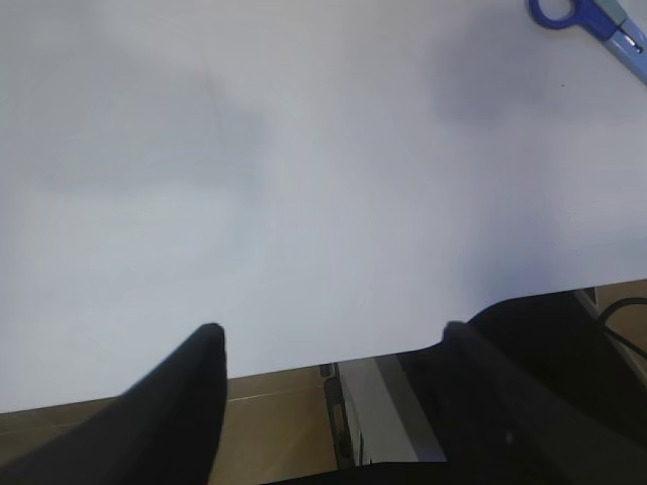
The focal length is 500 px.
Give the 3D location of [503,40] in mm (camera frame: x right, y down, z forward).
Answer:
(106, -109, 295)

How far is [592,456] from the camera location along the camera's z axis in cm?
6.8

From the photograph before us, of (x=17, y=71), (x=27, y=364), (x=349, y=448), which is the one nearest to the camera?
(x=17, y=71)

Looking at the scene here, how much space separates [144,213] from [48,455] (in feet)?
0.809

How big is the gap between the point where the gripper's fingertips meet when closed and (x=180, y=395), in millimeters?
44

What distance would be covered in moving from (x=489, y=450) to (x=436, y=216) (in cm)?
22.9

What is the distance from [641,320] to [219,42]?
1.225m

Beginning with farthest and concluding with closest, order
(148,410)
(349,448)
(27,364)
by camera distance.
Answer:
(349,448), (27,364), (148,410)

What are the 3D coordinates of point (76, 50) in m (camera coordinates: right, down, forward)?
(-0.139, -0.099, 0.282)

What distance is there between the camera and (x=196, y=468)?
9.6 centimetres

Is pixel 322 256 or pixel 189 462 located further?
pixel 322 256

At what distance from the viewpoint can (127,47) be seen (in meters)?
0.284

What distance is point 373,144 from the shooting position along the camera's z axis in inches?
11.85

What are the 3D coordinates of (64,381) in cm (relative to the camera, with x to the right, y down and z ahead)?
(-16.2, 9.7, 31.4)

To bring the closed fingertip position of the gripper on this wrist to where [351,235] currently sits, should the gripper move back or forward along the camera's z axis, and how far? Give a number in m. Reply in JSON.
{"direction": "forward", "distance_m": 0.189}

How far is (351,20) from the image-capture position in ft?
0.946

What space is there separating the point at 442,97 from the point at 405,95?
22mm

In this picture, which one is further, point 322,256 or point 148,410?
point 322,256

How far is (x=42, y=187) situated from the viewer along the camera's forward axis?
29.4cm

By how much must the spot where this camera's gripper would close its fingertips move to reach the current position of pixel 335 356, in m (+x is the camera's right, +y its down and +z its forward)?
(0.005, 0.053, 0.202)

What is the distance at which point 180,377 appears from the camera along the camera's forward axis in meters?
0.090

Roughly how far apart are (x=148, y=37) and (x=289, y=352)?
0.676ft

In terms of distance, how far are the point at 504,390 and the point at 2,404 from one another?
33.6 cm

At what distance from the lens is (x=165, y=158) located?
295 millimetres

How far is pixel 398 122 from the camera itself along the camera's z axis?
0.300m

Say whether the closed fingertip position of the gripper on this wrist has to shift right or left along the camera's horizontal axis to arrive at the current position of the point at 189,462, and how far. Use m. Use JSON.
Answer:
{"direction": "left", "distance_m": 0.027}

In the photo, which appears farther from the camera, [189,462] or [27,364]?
[27,364]
